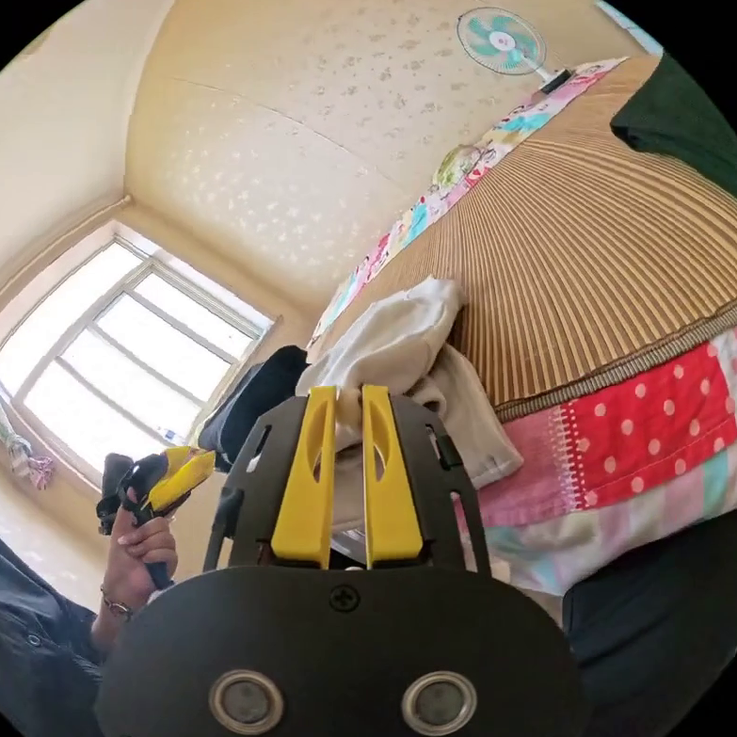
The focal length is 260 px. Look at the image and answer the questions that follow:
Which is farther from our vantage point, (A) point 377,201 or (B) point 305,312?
(B) point 305,312

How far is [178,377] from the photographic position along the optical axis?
2.175 m

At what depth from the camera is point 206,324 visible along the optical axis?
2.599m

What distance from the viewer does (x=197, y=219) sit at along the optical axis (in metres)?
2.318

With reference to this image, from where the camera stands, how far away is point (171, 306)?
2419mm

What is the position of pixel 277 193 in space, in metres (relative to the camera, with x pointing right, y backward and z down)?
(-0.784, -2.024, -1.609)

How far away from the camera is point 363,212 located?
203.3 centimetres

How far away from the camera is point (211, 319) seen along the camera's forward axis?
2655 millimetres

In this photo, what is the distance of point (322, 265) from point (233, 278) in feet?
3.503

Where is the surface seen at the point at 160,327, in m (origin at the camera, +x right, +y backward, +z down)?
(-2.192, -2.247, -0.500)

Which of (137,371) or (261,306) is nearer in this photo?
(137,371)

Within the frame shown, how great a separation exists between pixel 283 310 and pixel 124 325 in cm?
179.8

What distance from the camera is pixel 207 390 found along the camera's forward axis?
2312mm

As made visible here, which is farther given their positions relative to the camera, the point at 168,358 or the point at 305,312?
the point at 305,312

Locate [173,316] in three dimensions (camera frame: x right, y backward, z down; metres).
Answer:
(-2.112, -2.374, -0.623)

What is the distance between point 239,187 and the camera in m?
2.009

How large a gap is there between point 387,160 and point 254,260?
5.746ft

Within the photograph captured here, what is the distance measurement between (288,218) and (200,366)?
67.09 inches

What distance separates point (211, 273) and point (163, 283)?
657 millimetres

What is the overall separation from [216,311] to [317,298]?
3.879 feet

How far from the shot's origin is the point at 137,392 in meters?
1.872
